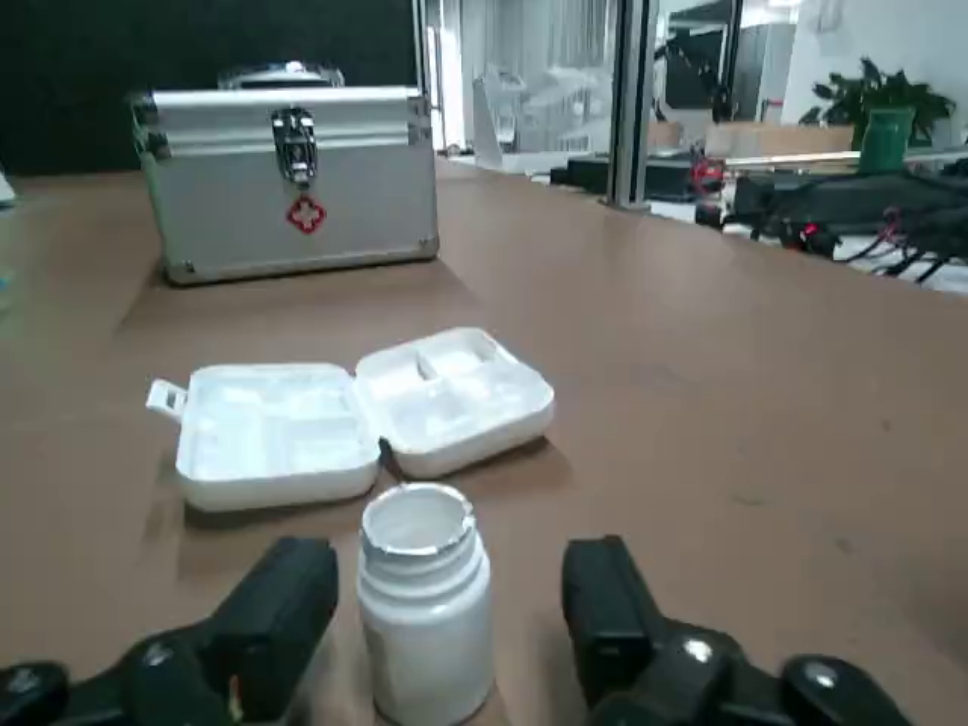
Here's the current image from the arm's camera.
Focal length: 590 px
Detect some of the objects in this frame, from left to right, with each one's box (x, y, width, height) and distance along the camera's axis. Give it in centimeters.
- silver metal case: [133, 86, 306, 198], 49.9 cm
- white pill box: [147, 328, 407, 183], 24.8 cm
- white plastic bottle: [357, 484, 136, 242], 12.7 cm
- green potted plant: [800, 57, 156, 93], 309.2 cm

